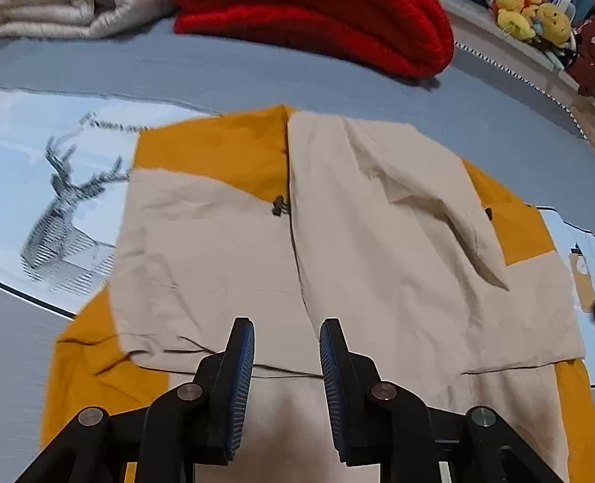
i need the depth for the beige-and-orange jacket at (344, 243) That's 33.6 centimetres.
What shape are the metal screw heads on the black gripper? The screw heads are round.
ok so pixel (19, 323) and pixel (254, 147), which one is further away from the camera in this shot Pixel (254, 147), it's more distant.
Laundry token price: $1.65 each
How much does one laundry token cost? One laundry token costs $1.65.
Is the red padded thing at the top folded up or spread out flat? Folded up
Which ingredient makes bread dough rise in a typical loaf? Yeast
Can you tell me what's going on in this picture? A black two-fingered gripper is held over a beige and orange garment laid out on a grey and light blue printed cover, with padded fabric and some plush toys in the background.
